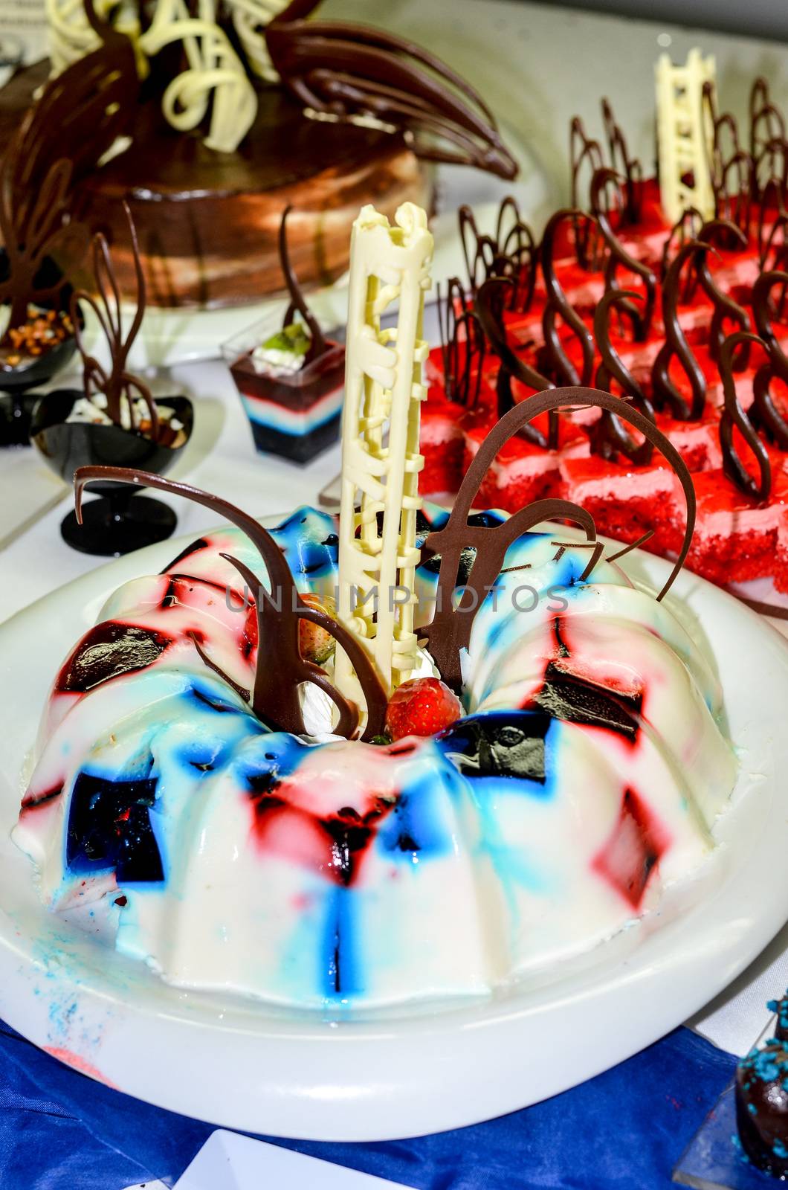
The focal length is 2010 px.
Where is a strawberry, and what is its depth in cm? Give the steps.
Location: (421, 708)
Edges: (386, 720), (456, 696)
Apparent size = sqrt((456 - 386)**2 + (720 - 696)**2) = 74 px
True size ~ 2.6 cm
Depth = focal length * true size / apparent size = 2010 * 2.6 / 74 = 70.6 cm
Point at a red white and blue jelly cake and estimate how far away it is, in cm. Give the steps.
Location: (378, 820)
Edges: (21, 814), (728, 761)
Apparent size = sqrt((728 - 21)**2 + (814 - 761)**2) = 709 px
True size ~ 23.4 cm
Depth = focal length * true size / apparent size = 2010 * 23.4 / 709 = 66.3 cm
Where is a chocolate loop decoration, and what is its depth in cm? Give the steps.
Location: (269, 622)
Edges: (122, 467), (372, 738)
Apparent size = sqrt((372 - 122)**2 + (738 - 467)**2) = 369 px
True size ~ 12.7 cm
Depth = focal length * true size / apparent size = 2010 * 12.7 / 369 = 69.2 cm
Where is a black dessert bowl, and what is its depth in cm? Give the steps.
Location: (108, 450)
Edges: (63, 390), (146, 544)
Apparent size = sqrt((146 - 63)**2 + (544 - 390)**2) = 175 px
True size ~ 8.3 cm
Depth = focal length * true size / apparent size = 2010 * 8.3 / 175 = 95.3 cm
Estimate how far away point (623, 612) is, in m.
0.719
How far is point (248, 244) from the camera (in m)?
1.140
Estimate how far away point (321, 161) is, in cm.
115.8
